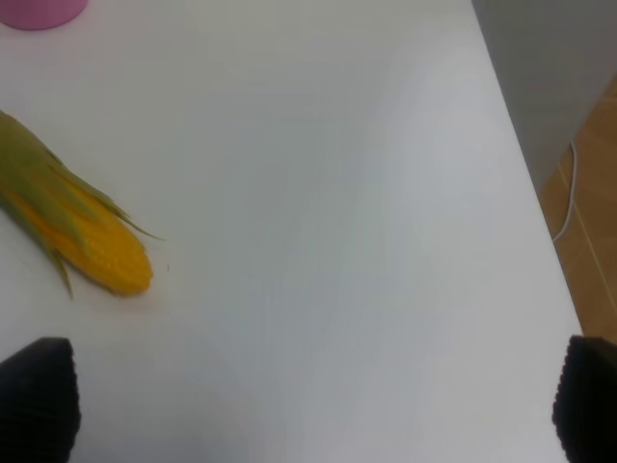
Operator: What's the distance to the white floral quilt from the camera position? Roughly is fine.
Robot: not visible
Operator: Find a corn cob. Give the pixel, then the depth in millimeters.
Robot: (73, 232), 381 mm
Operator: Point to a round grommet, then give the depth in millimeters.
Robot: round grommet not found
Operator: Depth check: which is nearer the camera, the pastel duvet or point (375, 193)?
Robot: pastel duvet not visible
